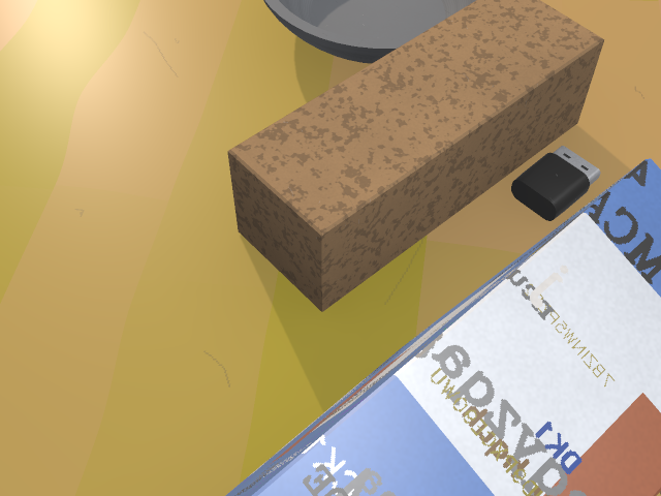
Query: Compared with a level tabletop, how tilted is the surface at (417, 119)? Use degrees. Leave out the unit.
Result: 0
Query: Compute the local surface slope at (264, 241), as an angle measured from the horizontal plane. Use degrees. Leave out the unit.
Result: 90
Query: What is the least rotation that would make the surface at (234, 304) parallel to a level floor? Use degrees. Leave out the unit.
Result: 0
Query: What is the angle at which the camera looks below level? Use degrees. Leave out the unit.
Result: 53
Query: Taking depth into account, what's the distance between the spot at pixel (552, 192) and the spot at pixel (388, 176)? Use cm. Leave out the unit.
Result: 7.1
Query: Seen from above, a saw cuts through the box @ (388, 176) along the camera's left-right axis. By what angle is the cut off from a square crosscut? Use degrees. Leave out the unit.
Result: 48
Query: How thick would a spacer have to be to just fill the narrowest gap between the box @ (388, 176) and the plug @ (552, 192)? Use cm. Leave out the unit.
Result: 0.5
